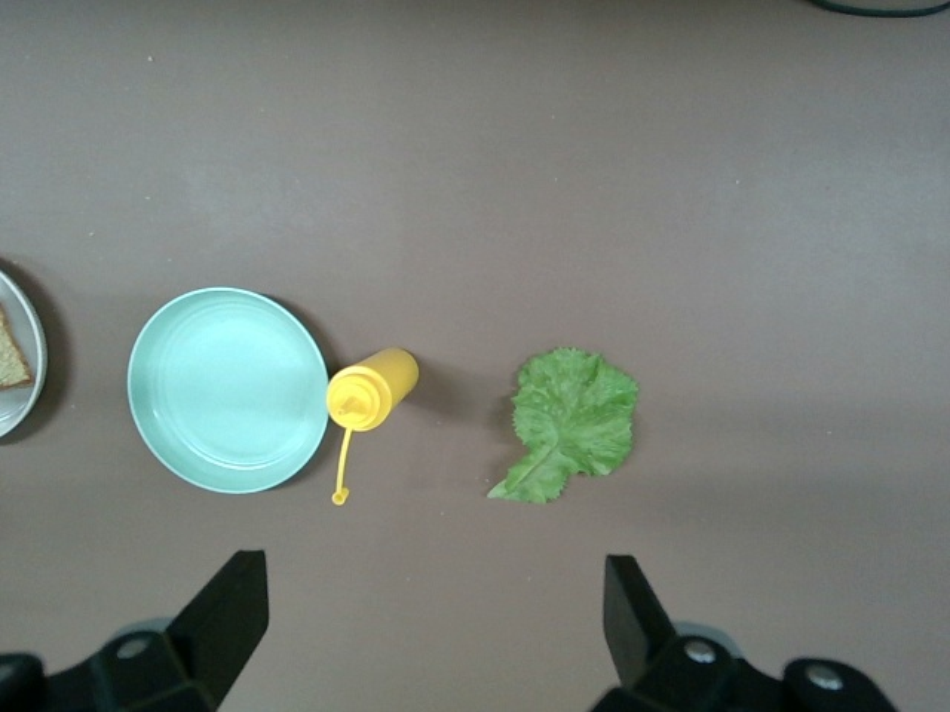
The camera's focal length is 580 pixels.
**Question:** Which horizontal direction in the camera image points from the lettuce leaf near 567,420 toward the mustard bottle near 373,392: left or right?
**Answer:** left

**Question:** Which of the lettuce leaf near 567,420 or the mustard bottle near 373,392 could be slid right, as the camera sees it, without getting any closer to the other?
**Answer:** the lettuce leaf

